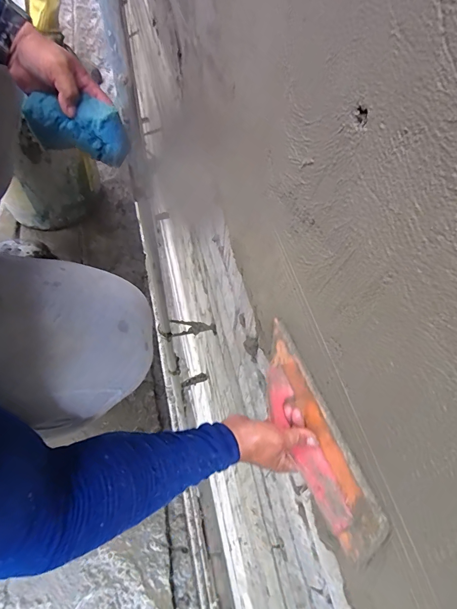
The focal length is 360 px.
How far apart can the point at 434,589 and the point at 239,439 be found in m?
0.251

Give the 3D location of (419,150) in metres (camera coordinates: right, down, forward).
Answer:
(0.139, -0.112, 0.264)

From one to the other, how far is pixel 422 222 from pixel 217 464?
37.0 centimetres

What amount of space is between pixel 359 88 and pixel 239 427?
0.421 metres

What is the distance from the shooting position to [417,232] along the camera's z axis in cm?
28.1

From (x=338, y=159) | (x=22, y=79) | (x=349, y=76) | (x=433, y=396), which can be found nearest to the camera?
(x=433, y=396)

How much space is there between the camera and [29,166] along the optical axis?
2.656ft

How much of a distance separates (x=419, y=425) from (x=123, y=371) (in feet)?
0.994

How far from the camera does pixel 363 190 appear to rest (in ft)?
1.120

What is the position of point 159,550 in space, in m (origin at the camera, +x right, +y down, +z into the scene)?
(-0.106, 0.377, 0.556)

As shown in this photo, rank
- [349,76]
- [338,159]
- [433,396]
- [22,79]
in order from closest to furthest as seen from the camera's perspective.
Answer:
[433,396], [349,76], [338,159], [22,79]

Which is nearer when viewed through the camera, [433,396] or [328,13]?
[433,396]

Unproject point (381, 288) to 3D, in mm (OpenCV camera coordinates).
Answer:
(143, -15, 339)

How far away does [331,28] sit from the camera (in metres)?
0.344

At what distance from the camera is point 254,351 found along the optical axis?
1.111 m

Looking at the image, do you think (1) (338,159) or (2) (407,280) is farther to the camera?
(1) (338,159)

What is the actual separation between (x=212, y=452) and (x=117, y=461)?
12.3 centimetres

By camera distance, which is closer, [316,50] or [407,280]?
[407,280]

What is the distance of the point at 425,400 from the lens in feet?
0.990

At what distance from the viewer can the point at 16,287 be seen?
0.363 meters

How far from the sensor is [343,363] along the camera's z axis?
444 mm

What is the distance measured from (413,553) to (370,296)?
0.256 meters

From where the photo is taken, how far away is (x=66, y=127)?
507 millimetres
